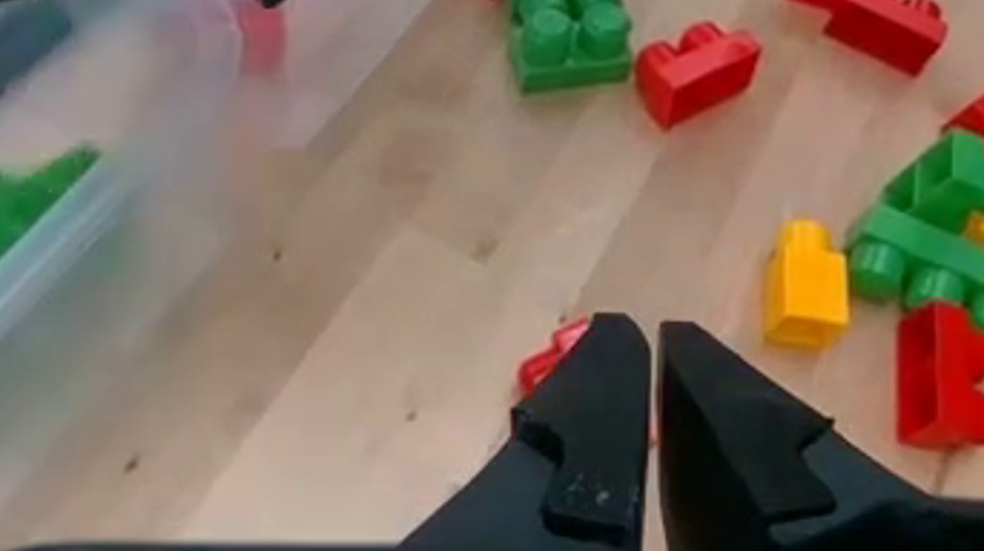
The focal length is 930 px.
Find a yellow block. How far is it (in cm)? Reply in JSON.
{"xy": [804, 288], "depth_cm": 43.3}
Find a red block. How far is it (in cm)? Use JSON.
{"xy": [945, 348], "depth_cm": 42.9}
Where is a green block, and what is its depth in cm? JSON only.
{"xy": [913, 259], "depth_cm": 45.4}
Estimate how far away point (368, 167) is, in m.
0.472
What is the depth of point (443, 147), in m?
0.484
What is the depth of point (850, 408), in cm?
44.0
